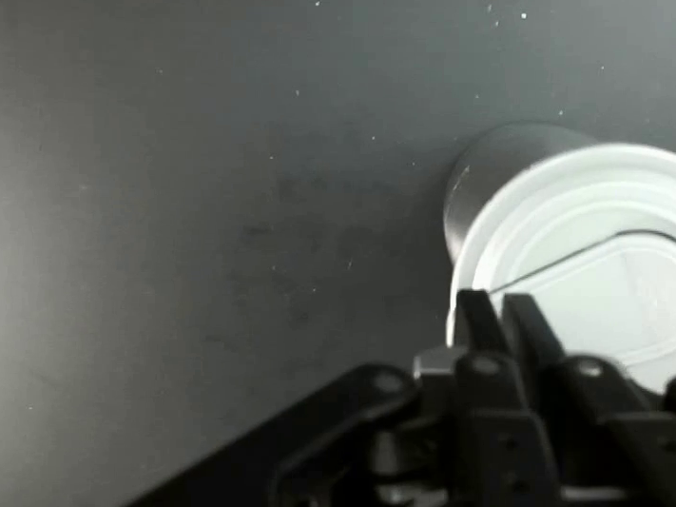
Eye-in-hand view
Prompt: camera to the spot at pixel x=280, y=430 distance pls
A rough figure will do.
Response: Around 107 millimeters.

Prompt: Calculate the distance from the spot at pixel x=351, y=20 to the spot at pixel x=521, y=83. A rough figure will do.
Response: About 108 millimeters apart.

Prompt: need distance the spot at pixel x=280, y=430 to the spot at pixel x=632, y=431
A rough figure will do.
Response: ~52 millimeters

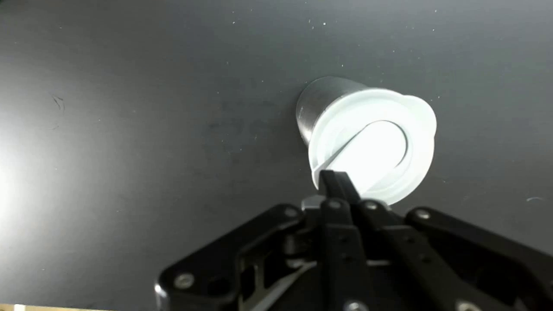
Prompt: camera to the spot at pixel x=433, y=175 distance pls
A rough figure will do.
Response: Around 478 millimeters.

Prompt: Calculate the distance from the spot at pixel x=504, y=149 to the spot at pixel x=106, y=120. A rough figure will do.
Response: About 590 millimeters apart.

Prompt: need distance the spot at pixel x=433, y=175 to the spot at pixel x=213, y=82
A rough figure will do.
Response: ~354 millimeters

